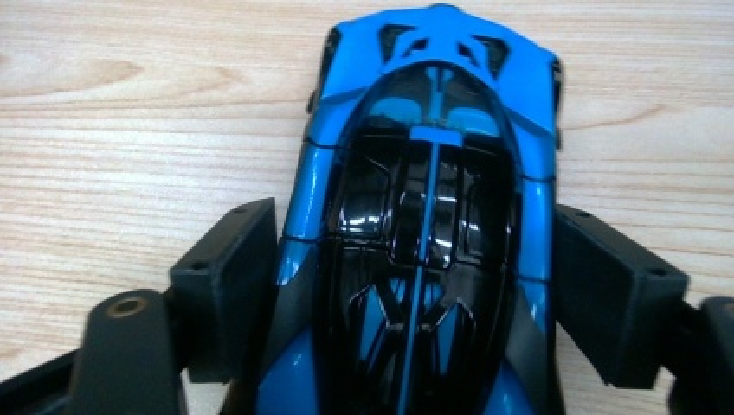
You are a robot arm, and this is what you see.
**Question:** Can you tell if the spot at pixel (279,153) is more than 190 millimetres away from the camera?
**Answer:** Nope.

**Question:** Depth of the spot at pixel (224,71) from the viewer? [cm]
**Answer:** 13.3 centimetres.

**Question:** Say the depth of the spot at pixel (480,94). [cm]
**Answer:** 8.8 centimetres.

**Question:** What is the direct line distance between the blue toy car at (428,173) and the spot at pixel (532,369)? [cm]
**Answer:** 4.3 centimetres.

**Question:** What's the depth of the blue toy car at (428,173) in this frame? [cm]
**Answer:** 8.2 centimetres.

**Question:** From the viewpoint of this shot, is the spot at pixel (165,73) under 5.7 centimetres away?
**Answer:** Nope.

